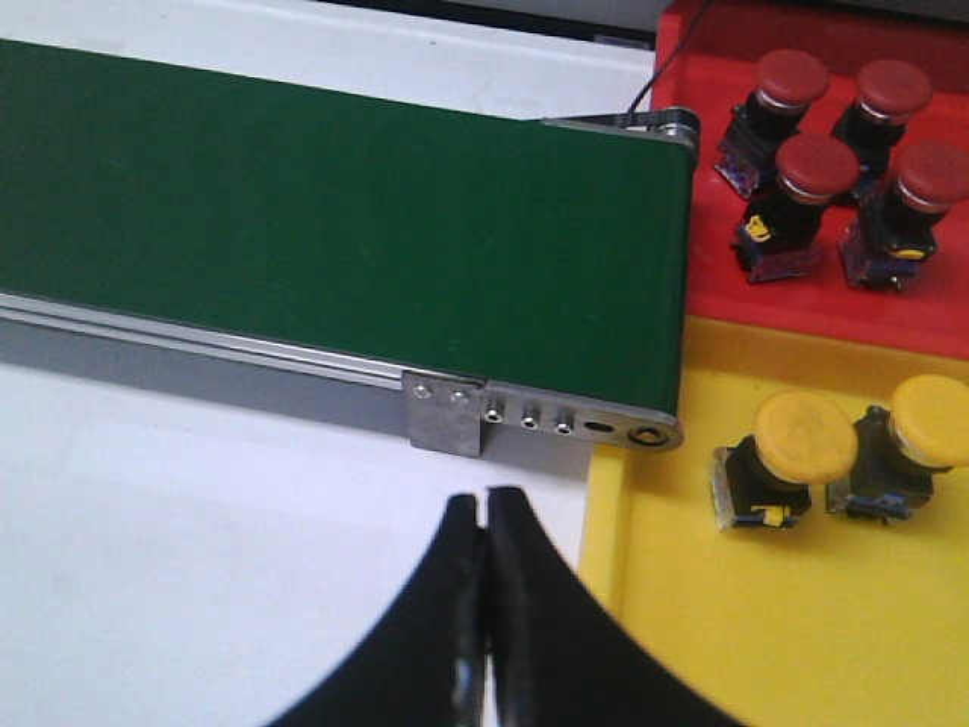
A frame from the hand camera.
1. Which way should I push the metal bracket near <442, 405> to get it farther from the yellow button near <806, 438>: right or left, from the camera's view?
left
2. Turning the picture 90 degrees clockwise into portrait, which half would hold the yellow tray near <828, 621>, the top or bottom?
bottom
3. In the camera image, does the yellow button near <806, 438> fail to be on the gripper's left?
yes
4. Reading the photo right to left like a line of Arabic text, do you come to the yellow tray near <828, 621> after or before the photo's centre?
before
